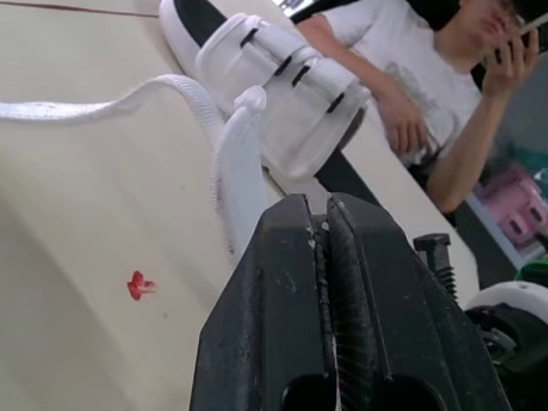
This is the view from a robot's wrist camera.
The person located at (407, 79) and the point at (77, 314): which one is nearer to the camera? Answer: point at (77, 314)
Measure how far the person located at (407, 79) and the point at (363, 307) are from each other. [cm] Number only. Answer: 125.5
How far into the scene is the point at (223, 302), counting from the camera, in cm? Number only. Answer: 7.0
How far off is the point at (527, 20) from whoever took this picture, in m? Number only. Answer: 1.249
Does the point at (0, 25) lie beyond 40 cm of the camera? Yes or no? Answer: no
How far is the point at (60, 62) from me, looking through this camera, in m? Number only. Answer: 0.249
